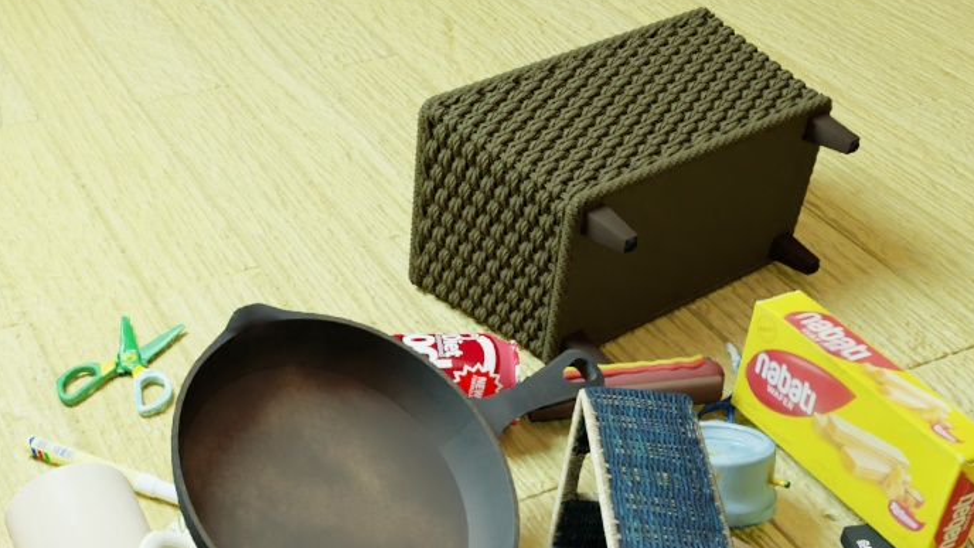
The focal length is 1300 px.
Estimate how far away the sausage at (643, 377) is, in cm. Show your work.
Opposite edges: (528, 416), (722, 396)
True span across the line of sight ~ 14.5 cm
Span in the image = sqrt((722 - 528)**2 + (416 - 396)**2) = 195 px
Depth = focal length * true span / span in the image = 1300 * 14.5 / 195 = 96.7 cm
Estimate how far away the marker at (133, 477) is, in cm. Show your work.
Opposite edges: (26, 445), (177, 495)
True span across the line of sight ~ 11.2 cm
Span in the image = sqrt((177 - 26)**2 + (495 - 445)**2) = 159 px
Depth = focal length * true span / span in the image = 1300 * 11.2 / 159 = 91.6 cm
